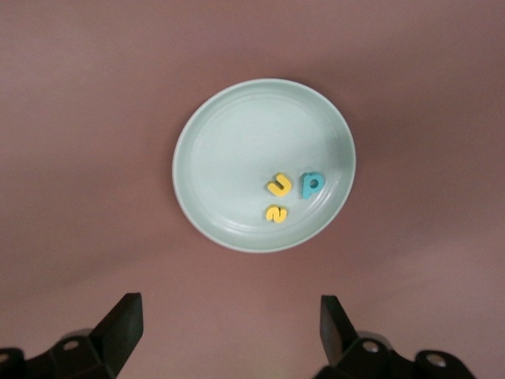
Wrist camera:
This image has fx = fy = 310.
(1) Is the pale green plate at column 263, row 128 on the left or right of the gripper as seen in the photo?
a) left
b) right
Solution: b
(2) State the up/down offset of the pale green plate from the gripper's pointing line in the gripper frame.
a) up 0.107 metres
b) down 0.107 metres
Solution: a
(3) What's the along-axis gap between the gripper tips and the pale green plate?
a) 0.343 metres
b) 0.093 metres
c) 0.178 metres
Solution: c
